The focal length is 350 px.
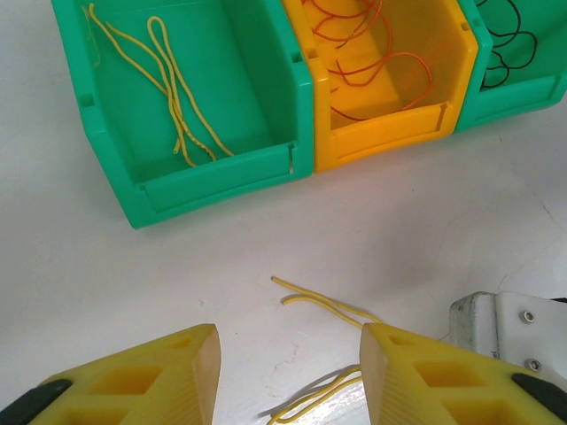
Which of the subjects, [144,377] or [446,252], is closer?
[144,377]

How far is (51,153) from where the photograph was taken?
231 millimetres

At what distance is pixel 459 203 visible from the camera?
0.962 feet

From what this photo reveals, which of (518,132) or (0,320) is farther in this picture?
(518,132)

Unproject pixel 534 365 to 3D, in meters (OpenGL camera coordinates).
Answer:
(0.105, -0.064, -0.145)

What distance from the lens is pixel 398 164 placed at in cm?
28.8

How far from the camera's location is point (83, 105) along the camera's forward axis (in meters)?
0.17

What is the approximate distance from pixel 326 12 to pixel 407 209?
0.18 m

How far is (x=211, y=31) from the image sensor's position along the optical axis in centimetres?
27.2

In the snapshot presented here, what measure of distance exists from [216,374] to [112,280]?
6.35 inches

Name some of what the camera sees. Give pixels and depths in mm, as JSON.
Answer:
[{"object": "orange bin", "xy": [447, 97], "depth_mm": 251}, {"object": "green bin", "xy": [283, 106], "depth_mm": 221}]

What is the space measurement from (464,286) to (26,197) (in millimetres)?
323

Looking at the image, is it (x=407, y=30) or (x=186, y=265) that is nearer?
(x=186, y=265)

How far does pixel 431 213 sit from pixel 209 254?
0.18 metres

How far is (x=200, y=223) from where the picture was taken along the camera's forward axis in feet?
0.80

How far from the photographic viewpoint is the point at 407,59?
0.913 feet

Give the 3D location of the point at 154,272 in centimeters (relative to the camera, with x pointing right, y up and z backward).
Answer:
(-8.5, -4.0, -22.9)

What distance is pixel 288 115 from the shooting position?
216mm
